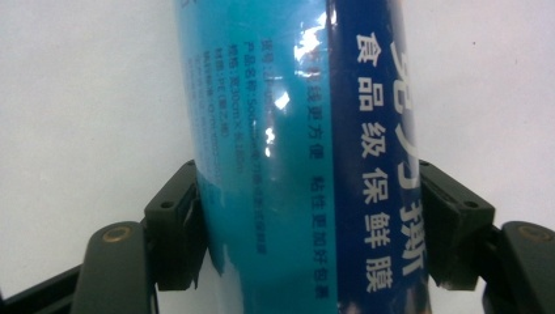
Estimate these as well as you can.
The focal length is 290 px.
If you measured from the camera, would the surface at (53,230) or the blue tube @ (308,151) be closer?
The blue tube @ (308,151).

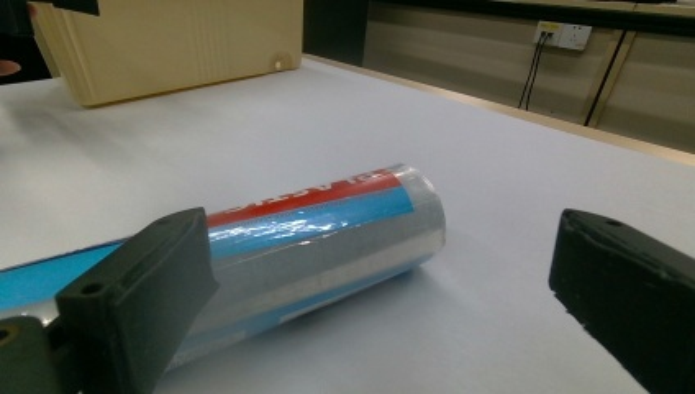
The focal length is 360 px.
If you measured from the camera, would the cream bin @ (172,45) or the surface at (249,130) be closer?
The surface at (249,130).

